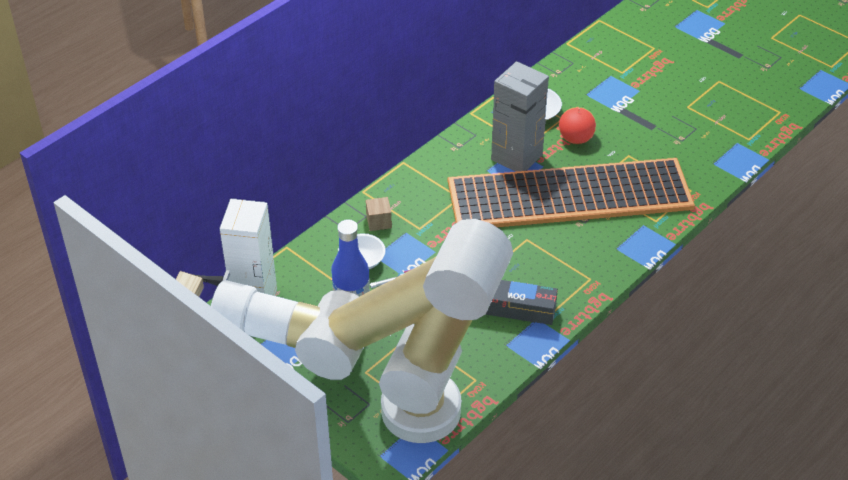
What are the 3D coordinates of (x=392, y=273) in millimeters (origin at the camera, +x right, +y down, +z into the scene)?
(-55, 58, 2387)

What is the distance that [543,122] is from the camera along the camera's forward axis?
253.6 cm

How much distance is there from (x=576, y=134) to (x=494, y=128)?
165mm

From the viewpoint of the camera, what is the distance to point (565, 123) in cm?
258.7

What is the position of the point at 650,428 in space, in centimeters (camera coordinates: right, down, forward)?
(50.9, 42.3, 308.4)

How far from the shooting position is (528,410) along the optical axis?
312.1 cm

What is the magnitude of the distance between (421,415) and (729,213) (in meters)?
1.684

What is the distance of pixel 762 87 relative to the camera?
274.0 centimetres

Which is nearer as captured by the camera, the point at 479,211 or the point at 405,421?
the point at 405,421

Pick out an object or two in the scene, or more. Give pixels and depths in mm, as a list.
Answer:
- box [249,245]: 2192 mm

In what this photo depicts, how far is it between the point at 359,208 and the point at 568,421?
879mm

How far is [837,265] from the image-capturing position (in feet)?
11.270

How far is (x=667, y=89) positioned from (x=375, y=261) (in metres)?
0.744

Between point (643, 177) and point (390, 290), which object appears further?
point (643, 177)

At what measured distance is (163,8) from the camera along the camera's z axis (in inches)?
165.42

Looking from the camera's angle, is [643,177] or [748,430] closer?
[643,177]

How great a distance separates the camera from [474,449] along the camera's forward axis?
9.991 ft

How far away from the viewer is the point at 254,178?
2810 mm
